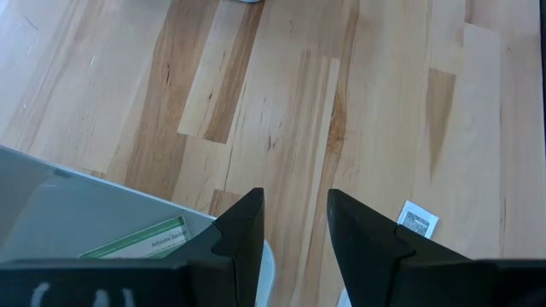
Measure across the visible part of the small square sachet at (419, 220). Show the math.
True span: about 3.3 cm
Opposite edges: (402, 211), (434, 228)
Apparent span = sqrt((434 - 402)^2 + (228 - 211)^2) = 36 px
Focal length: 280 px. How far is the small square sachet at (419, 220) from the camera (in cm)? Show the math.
Depth = focal length * true span / apparent span = 280 * 3.3 / 36 = 25.7 cm
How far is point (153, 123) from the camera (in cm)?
23.8
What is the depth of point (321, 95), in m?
0.264
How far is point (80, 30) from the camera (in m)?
0.249
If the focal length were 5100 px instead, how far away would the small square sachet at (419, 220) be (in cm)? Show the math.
Depth = focal length * true span / apparent span = 5100 * 3.3 / 36 = 467.5 cm
